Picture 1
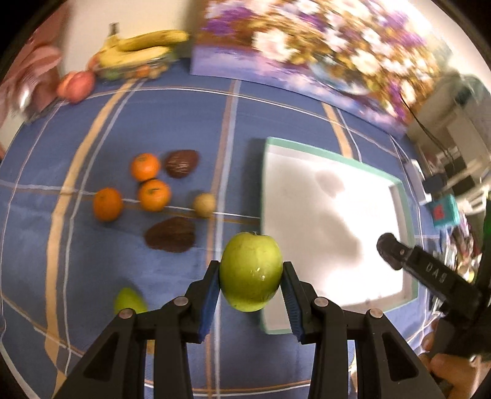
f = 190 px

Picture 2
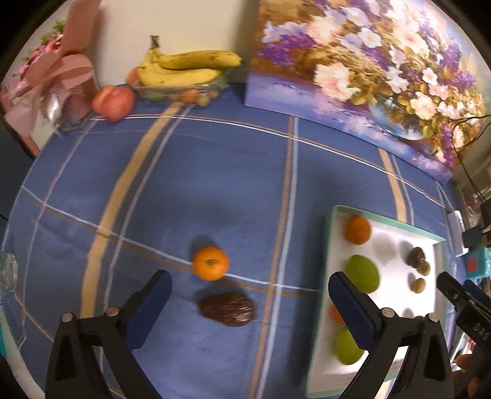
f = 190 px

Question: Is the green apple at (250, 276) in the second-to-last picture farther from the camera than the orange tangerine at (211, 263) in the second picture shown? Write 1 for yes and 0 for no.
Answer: 0

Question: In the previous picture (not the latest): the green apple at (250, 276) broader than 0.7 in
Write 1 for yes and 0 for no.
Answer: 1

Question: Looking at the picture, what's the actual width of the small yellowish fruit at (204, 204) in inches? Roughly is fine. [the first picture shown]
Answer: 1 in

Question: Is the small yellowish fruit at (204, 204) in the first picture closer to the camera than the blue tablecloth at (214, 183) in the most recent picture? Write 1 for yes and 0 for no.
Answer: 1

